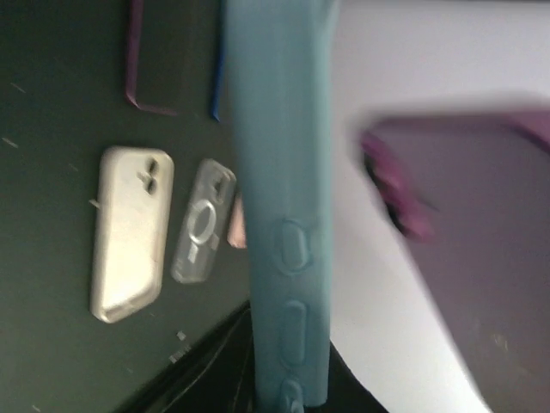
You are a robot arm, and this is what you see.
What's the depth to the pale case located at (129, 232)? ~0.305 m
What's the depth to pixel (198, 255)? ~0.448 m
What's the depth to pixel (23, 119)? ~0.200 m
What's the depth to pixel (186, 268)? ~0.423 m
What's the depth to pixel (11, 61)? ~0.188 m
